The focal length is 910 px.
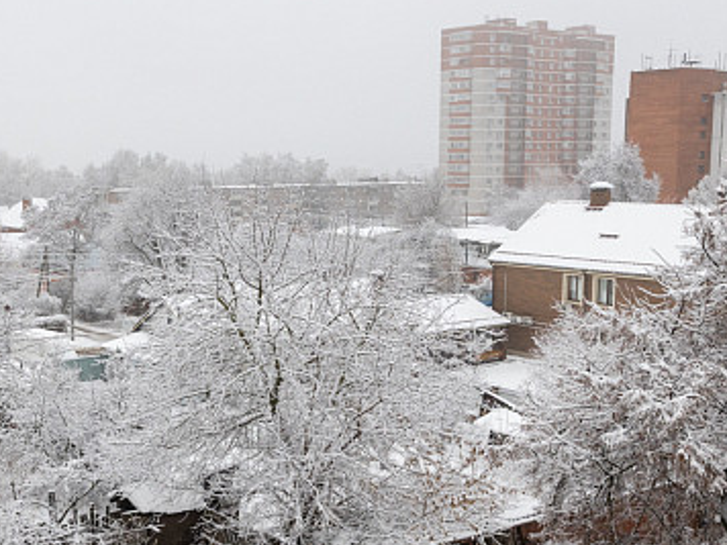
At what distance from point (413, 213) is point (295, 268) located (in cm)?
5383

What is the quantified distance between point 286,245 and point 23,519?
6.58 metres

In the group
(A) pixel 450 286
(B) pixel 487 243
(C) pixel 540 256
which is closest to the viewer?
(C) pixel 540 256

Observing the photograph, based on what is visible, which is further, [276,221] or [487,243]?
[487,243]

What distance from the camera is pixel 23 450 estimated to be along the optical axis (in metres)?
20.4

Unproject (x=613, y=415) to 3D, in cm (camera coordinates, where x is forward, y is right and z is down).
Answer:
(1000, 262, 153)

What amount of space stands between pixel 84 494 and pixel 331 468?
22.1ft

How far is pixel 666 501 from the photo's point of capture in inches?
390

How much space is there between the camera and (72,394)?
20.8 metres

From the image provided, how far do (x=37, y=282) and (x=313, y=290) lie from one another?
40531 millimetres

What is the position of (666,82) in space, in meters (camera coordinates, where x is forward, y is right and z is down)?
(73.98, 22.96, -14.48)

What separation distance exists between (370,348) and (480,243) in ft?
146

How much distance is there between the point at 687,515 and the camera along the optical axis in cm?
993

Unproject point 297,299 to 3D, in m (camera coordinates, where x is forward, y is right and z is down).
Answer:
(16.16, -1.19, 0.48)

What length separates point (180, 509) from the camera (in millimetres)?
18870

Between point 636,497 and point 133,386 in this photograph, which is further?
point 133,386

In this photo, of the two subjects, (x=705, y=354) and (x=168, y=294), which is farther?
(x=168, y=294)

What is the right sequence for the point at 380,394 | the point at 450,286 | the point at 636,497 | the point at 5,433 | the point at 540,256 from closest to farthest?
the point at 636,497 → the point at 380,394 → the point at 5,433 → the point at 540,256 → the point at 450,286

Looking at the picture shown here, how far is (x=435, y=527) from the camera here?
15.6 meters

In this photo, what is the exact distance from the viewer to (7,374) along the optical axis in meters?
24.4

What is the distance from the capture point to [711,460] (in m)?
9.21

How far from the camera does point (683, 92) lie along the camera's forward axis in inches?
2886

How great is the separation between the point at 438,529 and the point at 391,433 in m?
1.85
